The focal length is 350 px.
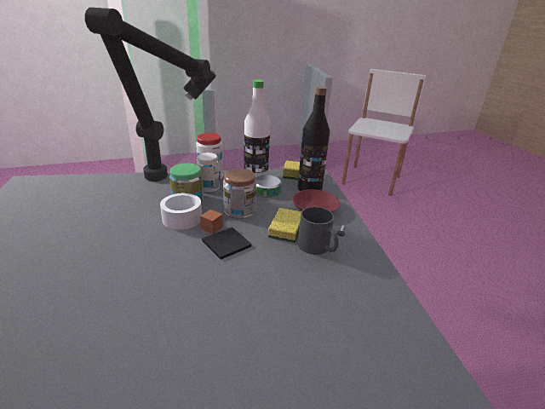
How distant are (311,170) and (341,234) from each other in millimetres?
232

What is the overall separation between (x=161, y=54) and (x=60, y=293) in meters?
0.625

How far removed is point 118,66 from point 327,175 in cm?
68.0

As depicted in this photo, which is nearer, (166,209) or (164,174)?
(166,209)

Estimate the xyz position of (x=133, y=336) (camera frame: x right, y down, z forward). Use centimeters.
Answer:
(-23.3, 22.0, 59.1)

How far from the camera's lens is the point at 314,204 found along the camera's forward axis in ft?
3.265

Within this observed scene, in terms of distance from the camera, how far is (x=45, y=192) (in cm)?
98.7

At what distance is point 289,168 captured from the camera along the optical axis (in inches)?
44.21

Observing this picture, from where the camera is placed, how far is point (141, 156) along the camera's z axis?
260.7 centimetres

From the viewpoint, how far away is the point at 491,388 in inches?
55.17

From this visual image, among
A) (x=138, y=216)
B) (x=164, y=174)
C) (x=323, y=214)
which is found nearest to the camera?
(x=323, y=214)

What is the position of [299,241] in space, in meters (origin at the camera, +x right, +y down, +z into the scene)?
(0.062, 0.086, 0.817)

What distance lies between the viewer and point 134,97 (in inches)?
36.23

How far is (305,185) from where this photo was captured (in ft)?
3.426

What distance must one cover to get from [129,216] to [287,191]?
44.7cm

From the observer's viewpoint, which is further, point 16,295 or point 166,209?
point 166,209

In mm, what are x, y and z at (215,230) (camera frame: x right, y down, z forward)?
(-138, 63, 859)

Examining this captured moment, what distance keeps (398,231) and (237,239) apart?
70.11 inches

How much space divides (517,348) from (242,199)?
150.7 cm

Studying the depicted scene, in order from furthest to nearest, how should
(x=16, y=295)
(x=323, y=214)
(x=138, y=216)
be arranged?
(x=138, y=216) → (x=323, y=214) → (x=16, y=295)

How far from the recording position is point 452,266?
2.056m

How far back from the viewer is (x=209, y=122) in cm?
245.0
